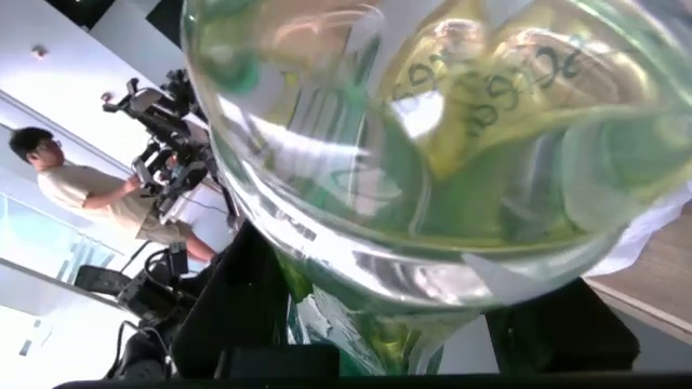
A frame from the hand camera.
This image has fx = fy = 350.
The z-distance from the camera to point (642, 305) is 0.437 metres.
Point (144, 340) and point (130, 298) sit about 0.088 metres from each other.
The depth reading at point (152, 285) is 0.541 metres.
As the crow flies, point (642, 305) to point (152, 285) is 0.681 metres.
